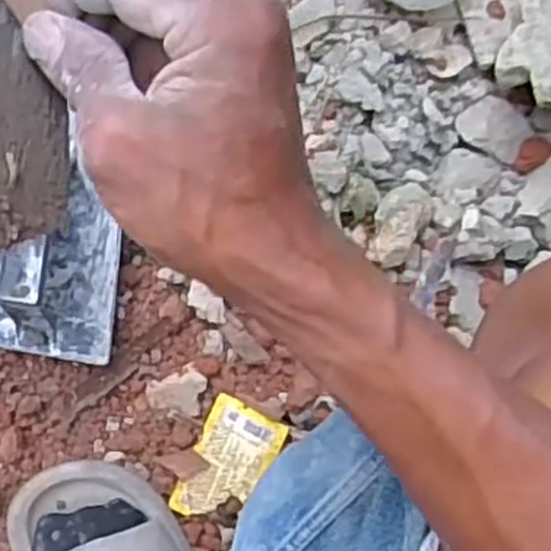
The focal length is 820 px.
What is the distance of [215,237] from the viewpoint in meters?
0.28

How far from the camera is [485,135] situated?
2.178 feet

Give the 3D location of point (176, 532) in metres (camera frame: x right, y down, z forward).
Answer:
(-0.077, 0.198, 0.615)

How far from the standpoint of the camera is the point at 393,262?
629 millimetres

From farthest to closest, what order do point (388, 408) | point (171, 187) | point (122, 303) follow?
point (122, 303), point (388, 408), point (171, 187)

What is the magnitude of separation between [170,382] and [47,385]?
0.10m

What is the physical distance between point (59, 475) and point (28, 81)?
36.5 cm

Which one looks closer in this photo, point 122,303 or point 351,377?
point 351,377

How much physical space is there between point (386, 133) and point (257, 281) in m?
0.41

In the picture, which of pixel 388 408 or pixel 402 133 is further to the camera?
pixel 402 133

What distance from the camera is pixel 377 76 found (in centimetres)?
66.6

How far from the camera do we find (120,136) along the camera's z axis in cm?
27.2

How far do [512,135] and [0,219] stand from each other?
48.8 cm

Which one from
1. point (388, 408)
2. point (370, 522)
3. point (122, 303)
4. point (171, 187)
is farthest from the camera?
point (122, 303)

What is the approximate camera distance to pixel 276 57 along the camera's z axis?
0.920ft

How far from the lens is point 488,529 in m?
0.31

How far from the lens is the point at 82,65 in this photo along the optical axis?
29.8 centimetres

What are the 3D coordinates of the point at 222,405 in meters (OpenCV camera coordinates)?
(-0.042, 0.102, 0.634)

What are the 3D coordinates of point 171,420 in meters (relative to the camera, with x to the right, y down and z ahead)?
(-0.083, 0.115, 0.640)

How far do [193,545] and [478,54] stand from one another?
0.44 meters

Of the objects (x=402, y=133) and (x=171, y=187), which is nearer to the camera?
(x=171, y=187)

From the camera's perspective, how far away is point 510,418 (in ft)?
1.00

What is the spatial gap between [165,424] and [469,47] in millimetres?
377
